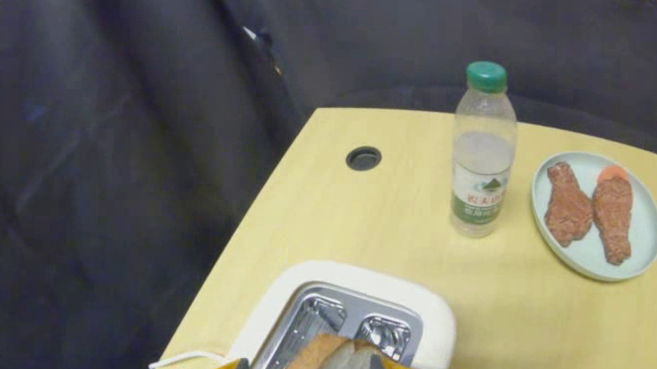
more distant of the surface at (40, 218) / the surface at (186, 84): The surface at (186, 84).
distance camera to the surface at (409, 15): 52.9 cm.
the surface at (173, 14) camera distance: 49.8 cm.
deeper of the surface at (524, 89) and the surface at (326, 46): The surface at (326, 46).
